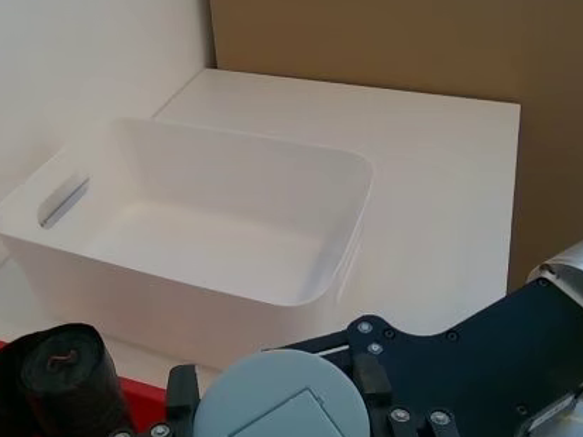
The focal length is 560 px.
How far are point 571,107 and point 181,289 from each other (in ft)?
2.06

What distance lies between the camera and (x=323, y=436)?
0.531ft

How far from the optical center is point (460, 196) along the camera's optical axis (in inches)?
25.35

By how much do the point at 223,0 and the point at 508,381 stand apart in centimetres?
76.9

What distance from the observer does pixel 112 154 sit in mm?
582

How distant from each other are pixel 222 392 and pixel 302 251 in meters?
0.40

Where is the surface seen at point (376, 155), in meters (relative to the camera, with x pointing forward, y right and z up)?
(0.711, 0.106, 0.080)

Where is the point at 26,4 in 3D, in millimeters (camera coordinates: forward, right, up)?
(535, -268, 216)

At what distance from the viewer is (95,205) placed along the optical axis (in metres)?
0.58

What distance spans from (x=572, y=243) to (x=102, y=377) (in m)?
0.82

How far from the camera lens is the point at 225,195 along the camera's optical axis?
0.58m

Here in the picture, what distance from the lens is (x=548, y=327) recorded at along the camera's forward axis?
0.22 m

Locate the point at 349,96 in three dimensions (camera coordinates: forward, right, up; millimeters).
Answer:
(831, 85, 182)

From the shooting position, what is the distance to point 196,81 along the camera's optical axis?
2.915 ft

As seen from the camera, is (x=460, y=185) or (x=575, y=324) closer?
(x=575, y=324)

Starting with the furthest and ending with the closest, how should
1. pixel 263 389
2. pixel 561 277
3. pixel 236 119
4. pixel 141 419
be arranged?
pixel 236 119 → pixel 141 419 → pixel 561 277 → pixel 263 389

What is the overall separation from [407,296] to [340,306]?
0.211ft

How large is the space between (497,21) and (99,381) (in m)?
0.67

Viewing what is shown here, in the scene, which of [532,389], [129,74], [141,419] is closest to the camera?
[532,389]

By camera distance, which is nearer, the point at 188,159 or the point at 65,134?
the point at 188,159

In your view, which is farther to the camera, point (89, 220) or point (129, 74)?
point (129, 74)

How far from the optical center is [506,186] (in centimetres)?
65.3

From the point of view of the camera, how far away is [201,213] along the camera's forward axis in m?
0.61
